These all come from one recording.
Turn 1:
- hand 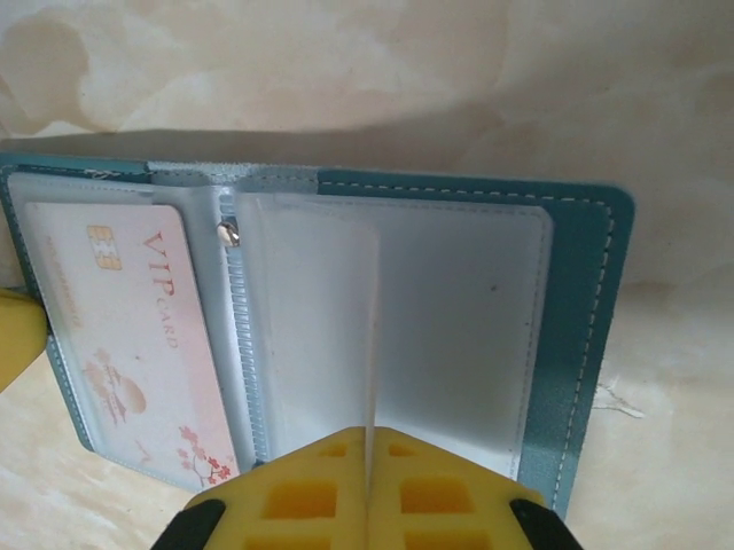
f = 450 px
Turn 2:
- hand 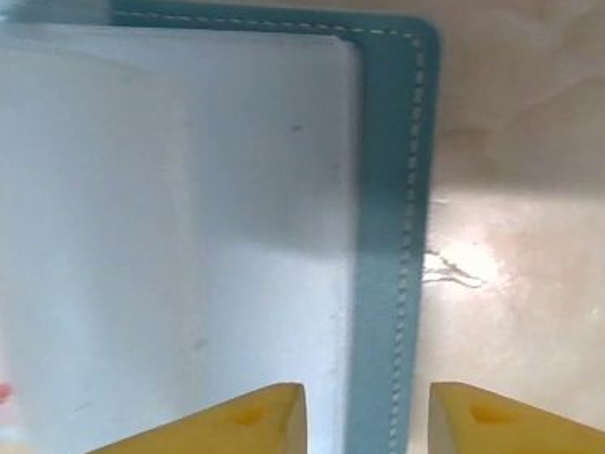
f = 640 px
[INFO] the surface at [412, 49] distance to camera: 11.1 cm
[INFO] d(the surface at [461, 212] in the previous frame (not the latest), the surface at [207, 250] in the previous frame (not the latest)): 5.9 cm
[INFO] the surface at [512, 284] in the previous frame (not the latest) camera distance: 8.9 cm
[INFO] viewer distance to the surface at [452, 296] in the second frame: 13.3 cm
